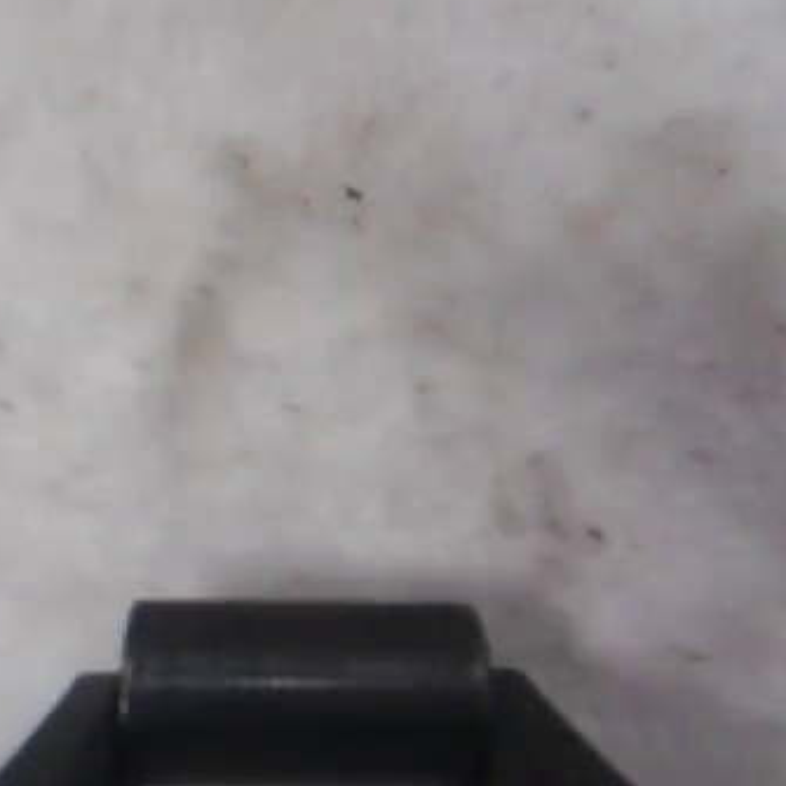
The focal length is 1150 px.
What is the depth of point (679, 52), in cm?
11.0
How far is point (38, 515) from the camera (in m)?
0.12
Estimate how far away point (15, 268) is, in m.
0.12
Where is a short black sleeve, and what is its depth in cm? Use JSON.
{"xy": [301, 690], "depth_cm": 10.7}
